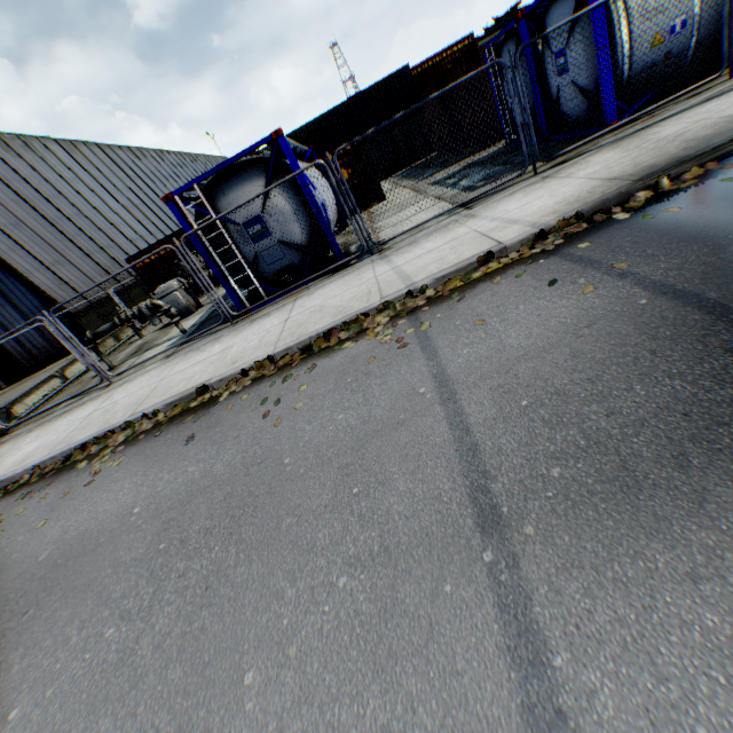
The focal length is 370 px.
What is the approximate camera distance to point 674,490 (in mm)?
1796

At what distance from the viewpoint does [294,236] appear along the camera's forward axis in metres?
8.42

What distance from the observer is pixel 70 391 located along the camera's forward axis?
38.8 ft

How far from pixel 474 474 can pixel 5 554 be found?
584cm

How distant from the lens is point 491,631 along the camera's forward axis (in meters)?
1.66

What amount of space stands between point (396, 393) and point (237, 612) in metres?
2.13

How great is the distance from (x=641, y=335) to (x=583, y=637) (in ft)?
7.20

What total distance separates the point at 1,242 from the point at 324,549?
71.0 feet

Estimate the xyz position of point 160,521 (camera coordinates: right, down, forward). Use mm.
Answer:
(-2019, 1524, 3600)

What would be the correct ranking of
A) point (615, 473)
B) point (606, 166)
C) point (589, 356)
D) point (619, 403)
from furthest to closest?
point (606, 166) > point (589, 356) > point (619, 403) > point (615, 473)

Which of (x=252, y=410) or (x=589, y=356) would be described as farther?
(x=252, y=410)

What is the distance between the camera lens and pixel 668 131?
19.7ft

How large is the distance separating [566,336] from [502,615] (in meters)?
2.31

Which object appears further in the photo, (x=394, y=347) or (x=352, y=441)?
(x=394, y=347)

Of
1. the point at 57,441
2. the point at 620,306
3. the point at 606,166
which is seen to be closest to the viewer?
the point at 620,306

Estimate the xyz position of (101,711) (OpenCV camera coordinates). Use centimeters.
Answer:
(-159, 207, 220)

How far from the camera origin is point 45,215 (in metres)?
18.7

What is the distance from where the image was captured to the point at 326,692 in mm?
1750

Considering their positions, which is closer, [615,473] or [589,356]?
[615,473]

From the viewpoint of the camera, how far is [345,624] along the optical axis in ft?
6.48

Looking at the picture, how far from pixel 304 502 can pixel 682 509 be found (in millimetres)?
2343

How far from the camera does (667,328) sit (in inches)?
106

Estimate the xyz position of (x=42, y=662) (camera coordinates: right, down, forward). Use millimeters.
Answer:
(-2424, 2218, 2746)
